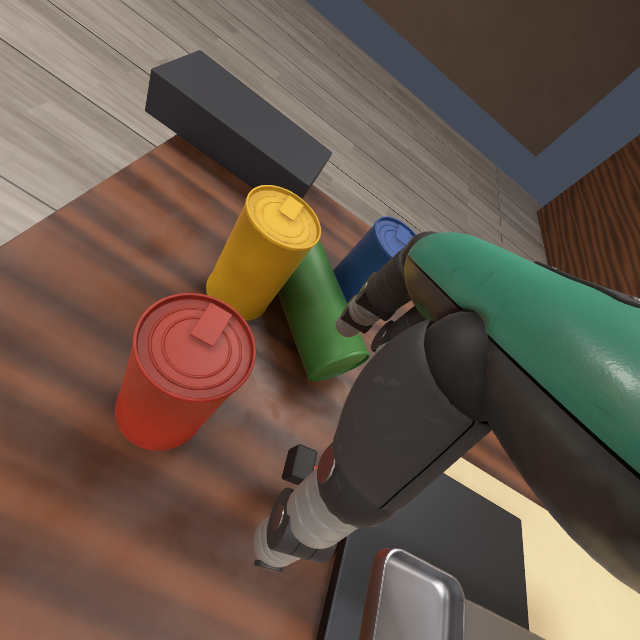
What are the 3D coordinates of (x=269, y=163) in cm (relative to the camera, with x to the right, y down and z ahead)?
(-5.7, -17.8, 40.6)

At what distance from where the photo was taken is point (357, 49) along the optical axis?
10.955ft

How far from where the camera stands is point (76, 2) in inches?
64.45

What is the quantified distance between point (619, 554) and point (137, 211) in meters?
0.38

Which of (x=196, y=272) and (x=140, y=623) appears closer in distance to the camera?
(x=140, y=623)

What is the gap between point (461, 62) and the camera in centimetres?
447.5

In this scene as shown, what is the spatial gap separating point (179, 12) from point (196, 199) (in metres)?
2.43

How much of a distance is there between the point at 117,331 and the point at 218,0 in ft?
9.97

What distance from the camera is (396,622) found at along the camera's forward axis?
0.17 m

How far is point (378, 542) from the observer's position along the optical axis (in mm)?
284

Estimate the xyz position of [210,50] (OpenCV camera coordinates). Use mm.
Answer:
(-617, -1519, 2019)

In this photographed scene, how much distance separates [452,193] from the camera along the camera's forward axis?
2.78 metres

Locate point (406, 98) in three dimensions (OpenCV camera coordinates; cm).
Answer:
(81.1, -207.7, 335.8)

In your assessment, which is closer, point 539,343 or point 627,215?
point 539,343

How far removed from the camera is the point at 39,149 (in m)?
1.18

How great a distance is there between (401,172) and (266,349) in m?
2.49

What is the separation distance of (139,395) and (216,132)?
0.33 m

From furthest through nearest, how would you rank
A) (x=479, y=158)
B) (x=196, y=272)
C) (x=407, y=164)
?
(x=479, y=158) > (x=407, y=164) > (x=196, y=272)

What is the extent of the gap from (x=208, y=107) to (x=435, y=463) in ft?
1.39

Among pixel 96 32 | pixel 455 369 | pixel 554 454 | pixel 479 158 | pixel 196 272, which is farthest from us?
pixel 479 158

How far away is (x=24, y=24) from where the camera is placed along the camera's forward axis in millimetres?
1412

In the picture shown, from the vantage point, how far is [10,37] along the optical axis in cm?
134.5

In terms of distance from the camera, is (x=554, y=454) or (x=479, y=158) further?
(x=479, y=158)
